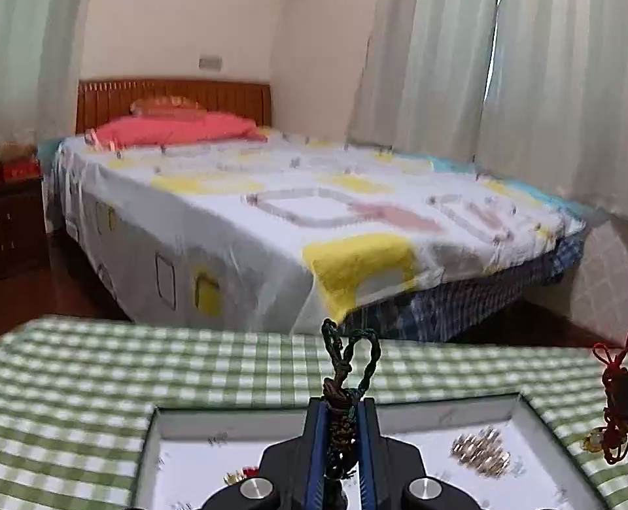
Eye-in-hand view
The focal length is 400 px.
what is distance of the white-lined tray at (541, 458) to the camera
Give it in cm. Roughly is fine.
28 centimeters
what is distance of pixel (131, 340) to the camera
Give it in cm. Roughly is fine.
45 centimeters
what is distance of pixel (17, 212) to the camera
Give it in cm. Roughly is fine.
157 centimeters
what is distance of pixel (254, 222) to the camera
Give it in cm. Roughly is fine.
62 centimeters
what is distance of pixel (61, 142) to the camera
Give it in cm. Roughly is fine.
185 centimeters
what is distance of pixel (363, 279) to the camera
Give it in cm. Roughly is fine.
57 centimeters
